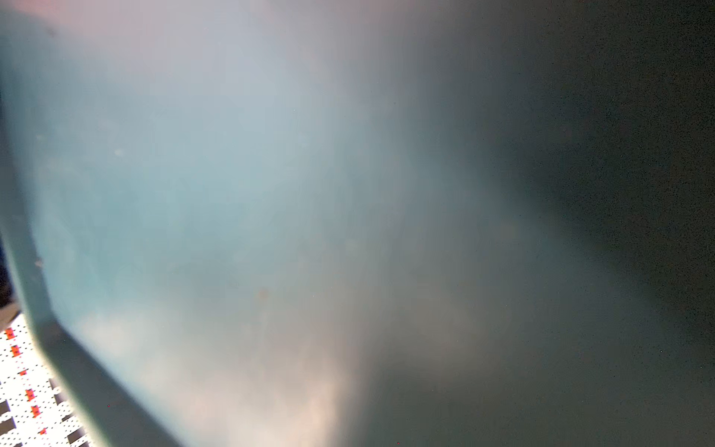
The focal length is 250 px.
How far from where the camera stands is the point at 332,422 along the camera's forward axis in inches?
1.41

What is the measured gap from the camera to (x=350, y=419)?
0.036 metres

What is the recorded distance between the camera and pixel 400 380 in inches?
1.22

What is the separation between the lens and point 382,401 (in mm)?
32
